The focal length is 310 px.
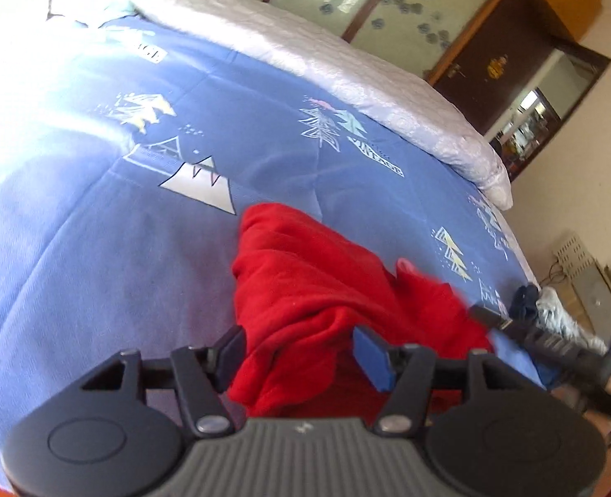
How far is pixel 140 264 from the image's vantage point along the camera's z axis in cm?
22.8

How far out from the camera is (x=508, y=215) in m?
1.850

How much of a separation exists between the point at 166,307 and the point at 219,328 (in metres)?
0.045

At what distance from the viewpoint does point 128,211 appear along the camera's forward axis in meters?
0.254

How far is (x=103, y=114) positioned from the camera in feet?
1.045

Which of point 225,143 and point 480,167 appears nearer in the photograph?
point 225,143

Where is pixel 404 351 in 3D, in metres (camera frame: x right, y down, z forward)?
(0.035, 0.036, 0.099)

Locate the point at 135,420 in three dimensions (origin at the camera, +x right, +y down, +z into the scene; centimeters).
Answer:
(-3.9, 3.8, 5.4)

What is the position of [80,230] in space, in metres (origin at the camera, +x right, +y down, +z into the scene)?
(-0.193, -0.018, 0.214)

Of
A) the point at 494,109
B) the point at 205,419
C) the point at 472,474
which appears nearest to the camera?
the point at 472,474

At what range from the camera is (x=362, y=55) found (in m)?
1.205

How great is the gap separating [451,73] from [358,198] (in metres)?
2.206

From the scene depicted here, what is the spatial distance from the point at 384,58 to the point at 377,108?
1447 mm

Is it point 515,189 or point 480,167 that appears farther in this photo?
point 515,189

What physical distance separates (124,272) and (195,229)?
0.281 feet

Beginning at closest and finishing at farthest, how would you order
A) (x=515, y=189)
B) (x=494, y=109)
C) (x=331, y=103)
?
(x=331, y=103)
(x=515, y=189)
(x=494, y=109)

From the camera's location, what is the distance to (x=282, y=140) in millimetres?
492

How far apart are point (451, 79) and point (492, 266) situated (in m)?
2.047

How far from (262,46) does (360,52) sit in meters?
0.762

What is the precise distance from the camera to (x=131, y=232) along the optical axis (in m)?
0.243

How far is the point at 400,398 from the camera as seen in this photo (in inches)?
2.70

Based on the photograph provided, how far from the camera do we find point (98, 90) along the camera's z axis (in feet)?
1.135

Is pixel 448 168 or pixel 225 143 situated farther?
pixel 448 168
